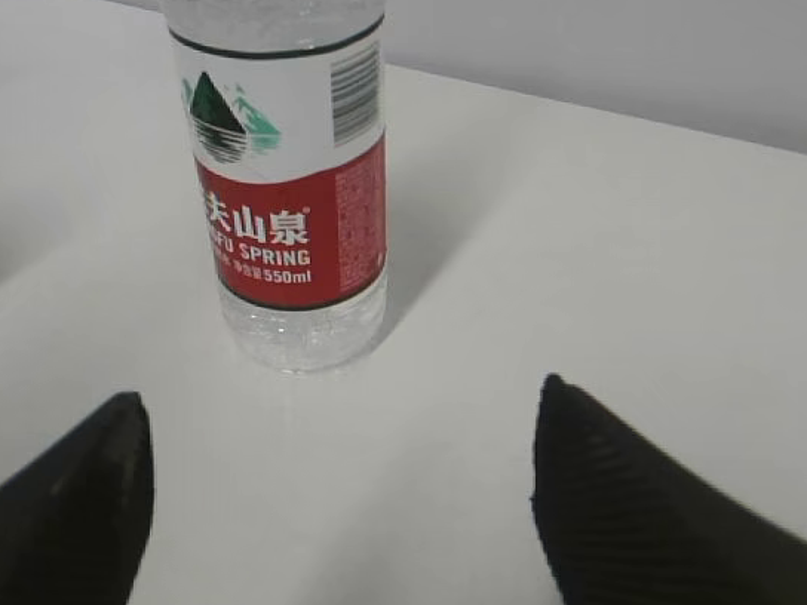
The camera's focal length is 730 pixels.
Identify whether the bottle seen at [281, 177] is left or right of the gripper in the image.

Left.

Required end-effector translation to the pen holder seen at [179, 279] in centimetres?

The camera can't see the pen holder from here.

